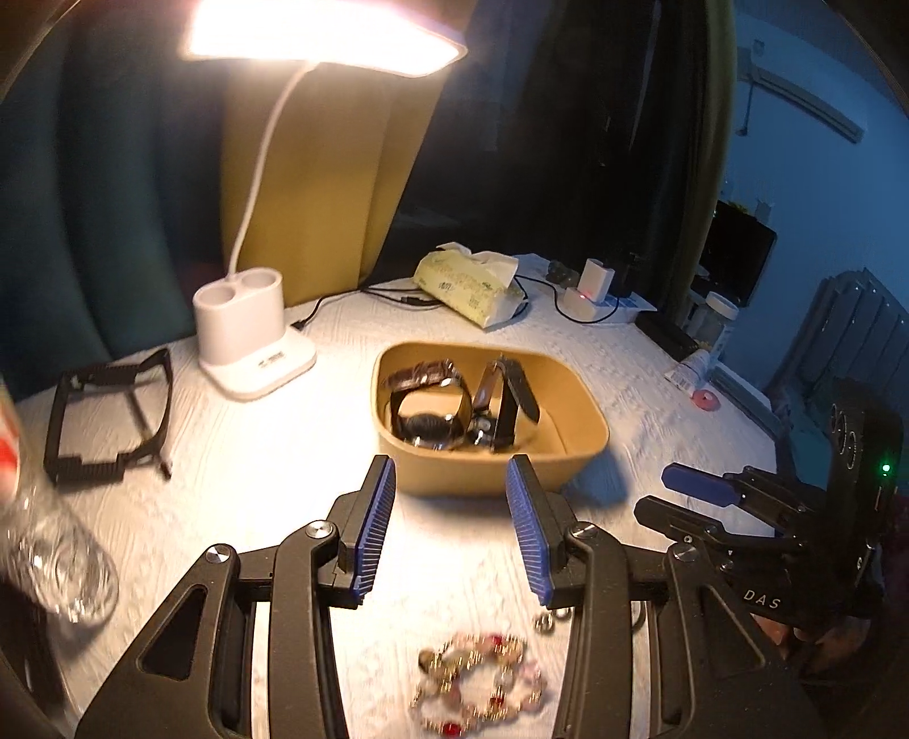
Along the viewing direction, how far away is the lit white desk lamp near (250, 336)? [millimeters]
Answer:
275 mm
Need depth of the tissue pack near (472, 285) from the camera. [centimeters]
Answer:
39.8 cm
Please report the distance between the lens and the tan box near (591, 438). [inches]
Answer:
9.6 in
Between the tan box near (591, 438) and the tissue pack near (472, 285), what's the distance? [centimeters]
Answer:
23.0 cm
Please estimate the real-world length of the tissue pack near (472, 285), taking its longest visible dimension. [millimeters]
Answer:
136 mm
